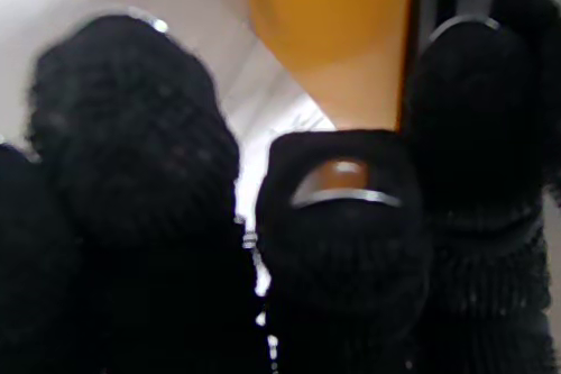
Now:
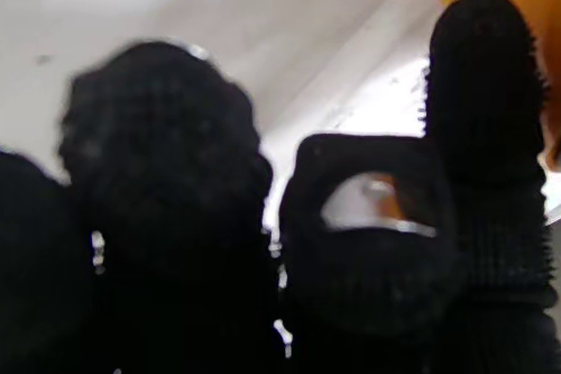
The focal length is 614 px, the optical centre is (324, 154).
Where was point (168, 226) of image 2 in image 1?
on the gripper
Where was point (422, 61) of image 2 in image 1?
[292, 109]
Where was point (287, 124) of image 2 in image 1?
hidden
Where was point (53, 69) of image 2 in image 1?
out of view
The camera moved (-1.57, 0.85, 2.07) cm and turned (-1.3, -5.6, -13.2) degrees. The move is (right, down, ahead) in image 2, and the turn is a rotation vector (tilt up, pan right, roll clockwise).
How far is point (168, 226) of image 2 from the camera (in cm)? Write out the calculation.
Match in image 1: it moves with the camera, so can't triangulate
Estimated depth: about 8.0 cm
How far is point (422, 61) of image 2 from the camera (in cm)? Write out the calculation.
Match in image 1: (292, 109)
Lens distortion: small
Without the rotation = (292, 109) rotated by (1.3, 5.6, 13.2) degrees = (364, 96)
Shift in x = 364 - 422 = -58 px
Pixels from centre = 364 - 324 = 40 px
Depth = (focal length * move right - pixels from centre * move ahead) / shift = (614 * (-1.57) - 40 * 2.07) / (-58) = (-963.98 - 82.8) / (-58) = -1046.78 / (-58) = 18.0 cm
